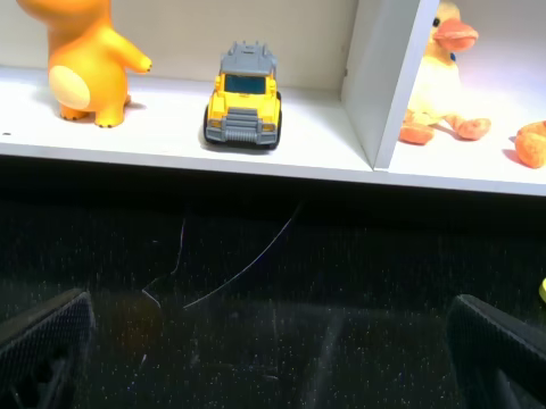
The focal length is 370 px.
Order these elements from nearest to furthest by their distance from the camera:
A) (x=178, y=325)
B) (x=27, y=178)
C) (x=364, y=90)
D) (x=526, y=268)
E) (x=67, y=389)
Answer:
(x=67, y=389) → (x=178, y=325) → (x=364, y=90) → (x=526, y=268) → (x=27, y=178)

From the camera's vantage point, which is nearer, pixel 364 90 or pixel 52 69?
pixel 52 69

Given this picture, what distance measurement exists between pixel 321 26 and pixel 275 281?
0.284 m

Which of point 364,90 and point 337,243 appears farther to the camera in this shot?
point 337,243

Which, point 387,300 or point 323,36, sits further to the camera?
point 323,36

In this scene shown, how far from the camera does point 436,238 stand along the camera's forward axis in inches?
15.32

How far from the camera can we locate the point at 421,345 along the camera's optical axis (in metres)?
0.278

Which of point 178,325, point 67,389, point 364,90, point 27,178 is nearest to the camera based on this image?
point 67,389

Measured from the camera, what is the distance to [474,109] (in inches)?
16.34

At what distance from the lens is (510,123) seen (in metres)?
0.417

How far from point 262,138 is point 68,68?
167 mm

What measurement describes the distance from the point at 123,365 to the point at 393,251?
0.257 meters

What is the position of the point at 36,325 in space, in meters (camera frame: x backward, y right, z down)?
(-0.076, -0.051, 0.026)

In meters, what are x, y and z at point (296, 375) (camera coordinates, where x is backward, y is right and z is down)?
(-0.247, 0.015, 0.114)

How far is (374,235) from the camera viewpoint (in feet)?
1.253

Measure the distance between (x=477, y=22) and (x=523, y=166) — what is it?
6.01 inches

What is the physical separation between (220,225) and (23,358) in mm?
297

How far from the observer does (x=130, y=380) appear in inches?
9.03

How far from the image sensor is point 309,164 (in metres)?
0.296

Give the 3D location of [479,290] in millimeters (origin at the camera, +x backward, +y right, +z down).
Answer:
(-332, 179, 75)

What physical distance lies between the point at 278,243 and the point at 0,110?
0.961ft

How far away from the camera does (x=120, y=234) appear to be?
34.2 cm

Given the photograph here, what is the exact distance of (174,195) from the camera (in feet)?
1.319
